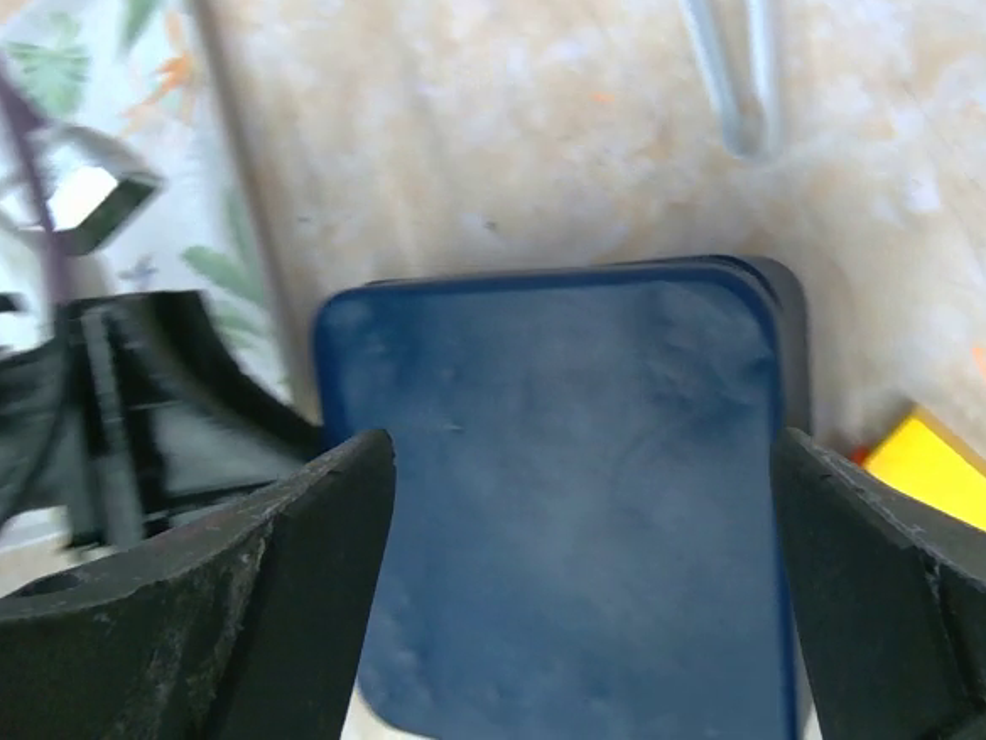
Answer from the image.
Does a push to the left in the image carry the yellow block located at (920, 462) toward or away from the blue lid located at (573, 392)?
Toward
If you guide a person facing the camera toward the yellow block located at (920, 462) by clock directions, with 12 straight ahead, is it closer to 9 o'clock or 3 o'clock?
9 o'clock
